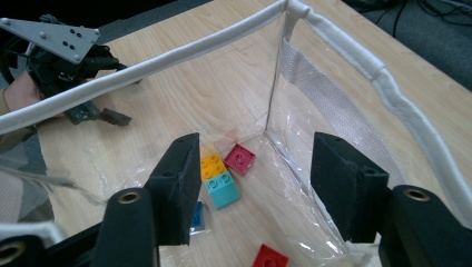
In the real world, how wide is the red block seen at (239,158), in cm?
around 3.3 cm
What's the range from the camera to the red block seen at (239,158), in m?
around 0.320 m
